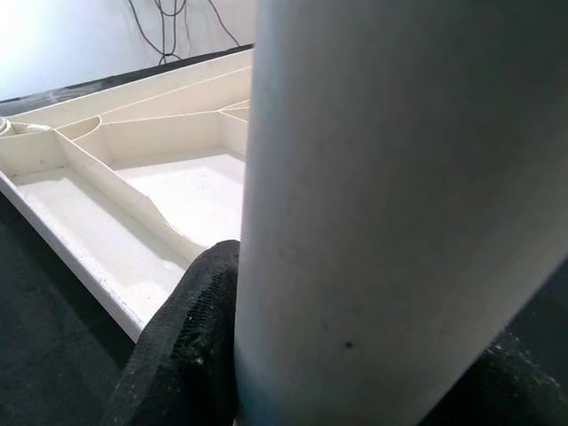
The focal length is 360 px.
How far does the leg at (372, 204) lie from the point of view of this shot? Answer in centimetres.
about 4.5 centimetres

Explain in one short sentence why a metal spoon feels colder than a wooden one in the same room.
Metal conducts heat away from your hand faster than wood does.

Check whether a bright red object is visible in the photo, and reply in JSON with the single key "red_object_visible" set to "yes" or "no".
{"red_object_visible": "no"}

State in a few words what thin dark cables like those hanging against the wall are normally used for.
Carrying power or data

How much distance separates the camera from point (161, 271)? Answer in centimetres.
about 17.6 centimetres

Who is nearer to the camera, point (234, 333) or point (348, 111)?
point (348, 111)

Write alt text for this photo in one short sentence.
A smooth pale object fills the foreground, with a white, ridged panel lying on a dark surface behind it.

